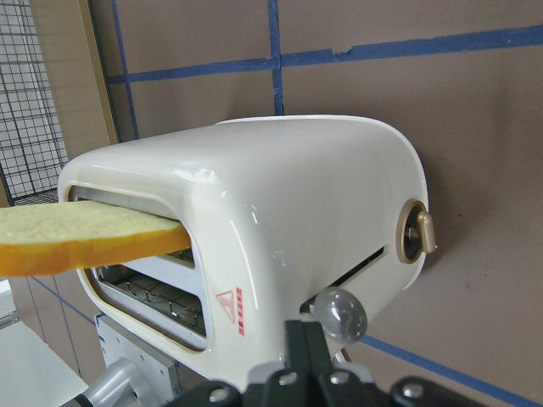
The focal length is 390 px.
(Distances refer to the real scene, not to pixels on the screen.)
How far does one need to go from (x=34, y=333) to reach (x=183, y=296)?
51.54 inches

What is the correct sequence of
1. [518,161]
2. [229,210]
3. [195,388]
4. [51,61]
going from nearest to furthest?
[195,388]
[229,210]
[518,161]
[51,61]

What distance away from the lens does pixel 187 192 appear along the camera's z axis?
179mm

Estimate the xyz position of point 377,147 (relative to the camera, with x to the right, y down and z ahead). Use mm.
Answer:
(60, -32, 234)

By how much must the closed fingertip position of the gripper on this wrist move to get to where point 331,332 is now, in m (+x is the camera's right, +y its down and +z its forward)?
(0.012, -0.006, 0.000)

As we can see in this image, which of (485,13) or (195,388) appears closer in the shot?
(195,388)

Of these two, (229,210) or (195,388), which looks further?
(229,210)

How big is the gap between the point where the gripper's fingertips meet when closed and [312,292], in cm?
2.5

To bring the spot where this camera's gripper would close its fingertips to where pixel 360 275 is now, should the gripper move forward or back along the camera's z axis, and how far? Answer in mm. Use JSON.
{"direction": "forward", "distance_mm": 42}

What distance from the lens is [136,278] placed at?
29.9cm

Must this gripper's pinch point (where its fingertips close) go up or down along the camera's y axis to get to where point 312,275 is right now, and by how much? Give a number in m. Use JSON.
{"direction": "up", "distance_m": 0.027}

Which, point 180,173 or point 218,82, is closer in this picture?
point 180,173

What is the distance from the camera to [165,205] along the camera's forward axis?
200 millimetres

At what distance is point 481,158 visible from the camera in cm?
24.3

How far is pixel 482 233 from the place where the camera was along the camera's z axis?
256 mm

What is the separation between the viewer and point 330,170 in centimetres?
19.8

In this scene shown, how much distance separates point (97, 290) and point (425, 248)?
23.7 cm

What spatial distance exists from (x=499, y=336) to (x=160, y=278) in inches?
9.01

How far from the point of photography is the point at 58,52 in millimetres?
543

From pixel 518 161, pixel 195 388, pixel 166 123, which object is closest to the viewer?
pixel 195 388

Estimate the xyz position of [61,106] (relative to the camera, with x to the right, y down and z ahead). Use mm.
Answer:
(-322, -142, 585)

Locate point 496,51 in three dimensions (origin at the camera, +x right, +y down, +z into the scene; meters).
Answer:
(0.125, -0.085, 0.222)

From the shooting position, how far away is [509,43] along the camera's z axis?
217mm

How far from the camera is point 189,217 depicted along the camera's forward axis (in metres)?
0.181

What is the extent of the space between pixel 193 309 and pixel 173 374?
0.447m

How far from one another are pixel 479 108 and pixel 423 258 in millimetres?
102

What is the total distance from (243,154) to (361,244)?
2.99 inches
